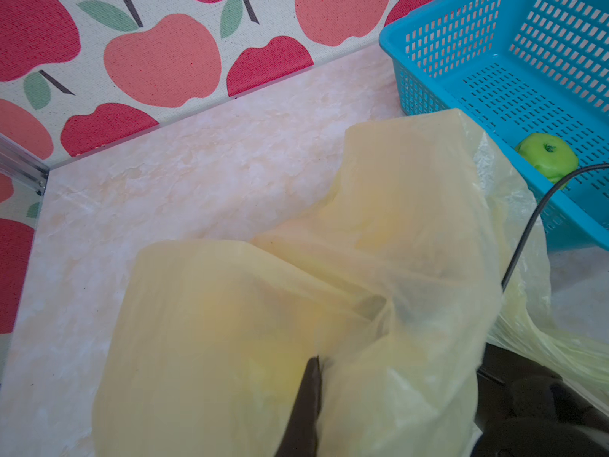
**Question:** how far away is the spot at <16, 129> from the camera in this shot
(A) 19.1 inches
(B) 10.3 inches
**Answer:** A

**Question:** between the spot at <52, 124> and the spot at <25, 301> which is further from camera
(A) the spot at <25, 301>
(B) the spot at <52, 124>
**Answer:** B

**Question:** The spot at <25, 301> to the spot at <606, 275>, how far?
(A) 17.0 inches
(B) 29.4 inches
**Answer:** B

